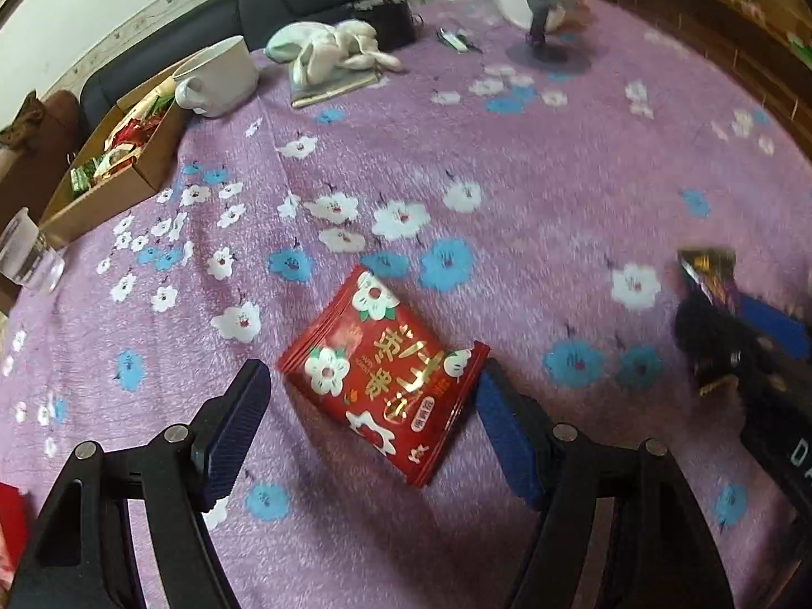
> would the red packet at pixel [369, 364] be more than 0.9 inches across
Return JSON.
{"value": true}
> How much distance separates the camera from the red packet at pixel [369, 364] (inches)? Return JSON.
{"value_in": 4.8}
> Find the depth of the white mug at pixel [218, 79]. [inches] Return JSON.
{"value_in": 10.5}
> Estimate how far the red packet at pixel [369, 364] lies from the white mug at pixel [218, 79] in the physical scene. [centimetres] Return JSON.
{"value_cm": 29.7}
